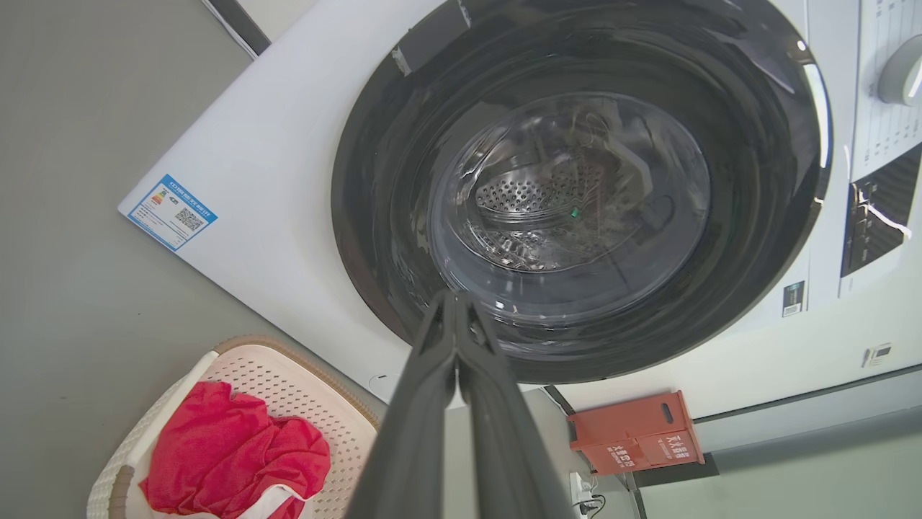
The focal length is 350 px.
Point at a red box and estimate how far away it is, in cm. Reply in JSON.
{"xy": [634, 436], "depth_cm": 129.1}
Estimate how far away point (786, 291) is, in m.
0.47
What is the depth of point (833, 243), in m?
0.42
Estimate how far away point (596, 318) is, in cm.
47.5
